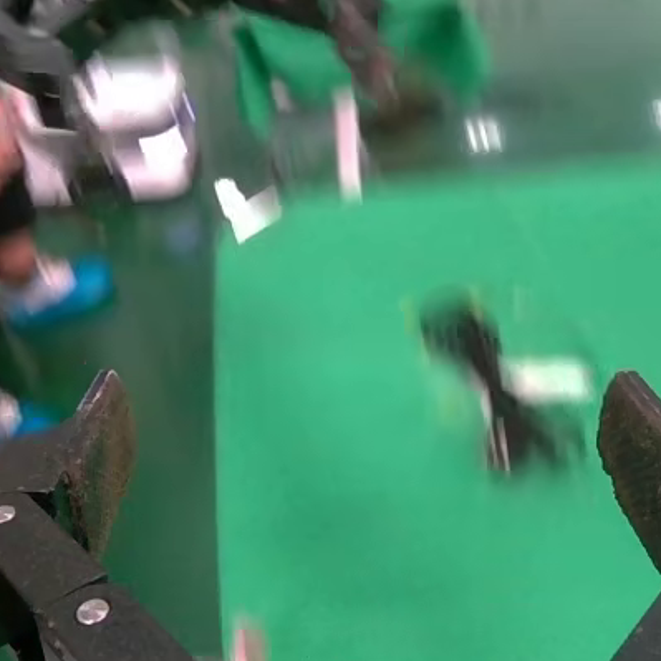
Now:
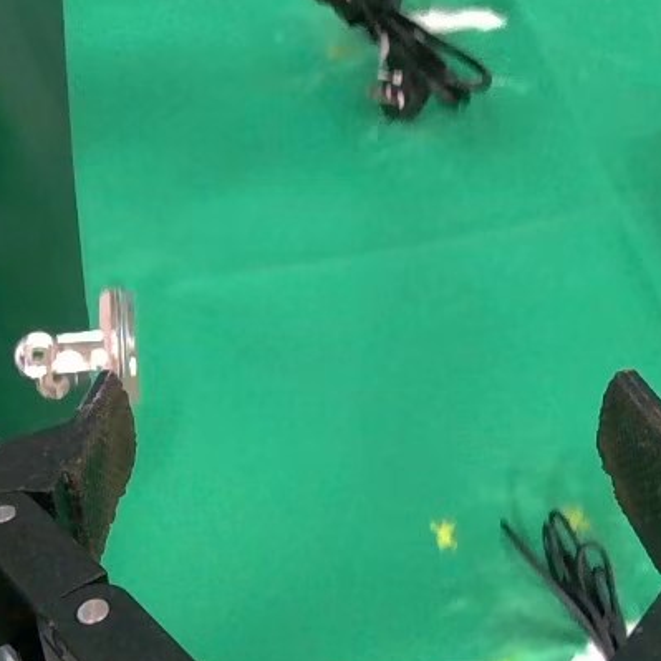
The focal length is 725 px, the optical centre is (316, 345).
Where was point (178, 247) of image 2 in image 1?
[304, 588]
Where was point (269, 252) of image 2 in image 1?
[387, 599]
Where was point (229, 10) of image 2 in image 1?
[352, 368]
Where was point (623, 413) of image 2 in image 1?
on the gripper
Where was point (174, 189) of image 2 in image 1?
[302, 531]
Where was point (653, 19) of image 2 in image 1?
out of view
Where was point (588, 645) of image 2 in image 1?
out of view
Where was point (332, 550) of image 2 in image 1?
out of view
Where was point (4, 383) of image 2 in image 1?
out of view
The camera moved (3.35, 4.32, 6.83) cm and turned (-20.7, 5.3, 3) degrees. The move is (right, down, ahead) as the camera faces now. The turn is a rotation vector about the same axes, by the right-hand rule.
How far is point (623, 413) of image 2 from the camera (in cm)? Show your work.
Same point in image 1: it moves with the camera, so can't triangulate
Depth ≈ 13.6 cm
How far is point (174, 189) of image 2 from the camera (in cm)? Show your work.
Same point in image 1: (302, 531)
Lens distortion: small
With the camera's turn undone = (302, 531) rotated by (20.7, -5.3, -3) degrees = (238, 267)
Parallax in y = 267 − 189 = 78 px
Pixels from centre = 267 − 345 = -78 px
Depth = (focal length × move down − pixels from centre × move ahead) ÷ parallax = (725 × 4.32 − (-78) × 6.83) ÷ 78 = (3132 − (-532.74)) ÷ 78 = 3664.74 ÷ 78 = 47.0 cm
